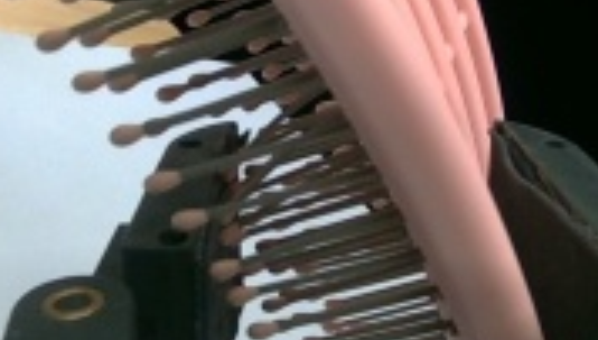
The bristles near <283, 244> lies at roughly 0.078 m from the camera.
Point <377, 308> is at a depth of 0.082 m.
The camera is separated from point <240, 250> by 0.082 m.
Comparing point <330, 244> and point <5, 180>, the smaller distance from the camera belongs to point <330, 244>.
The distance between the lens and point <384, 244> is 0.076 m.
